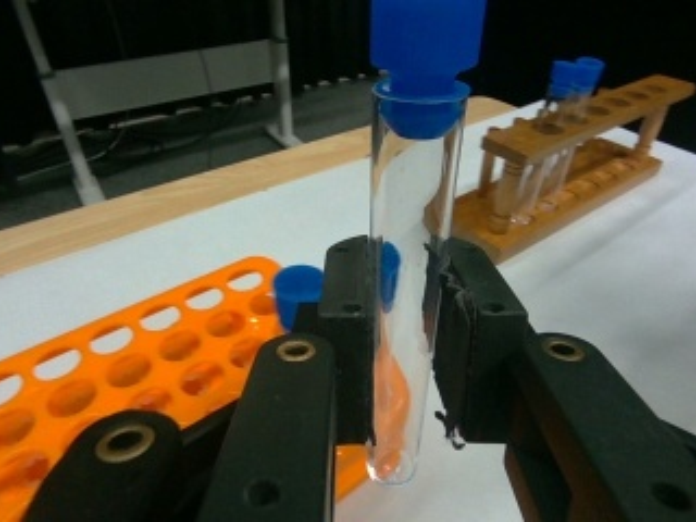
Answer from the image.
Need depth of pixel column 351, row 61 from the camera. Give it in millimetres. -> 2480 mm
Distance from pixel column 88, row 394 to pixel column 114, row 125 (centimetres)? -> 206.1 cm
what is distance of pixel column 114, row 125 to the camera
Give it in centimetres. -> 195.7 cm
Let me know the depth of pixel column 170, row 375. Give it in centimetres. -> 19.6 cm
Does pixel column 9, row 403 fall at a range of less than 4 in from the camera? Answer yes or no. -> No
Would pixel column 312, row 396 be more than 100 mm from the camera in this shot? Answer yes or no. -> No
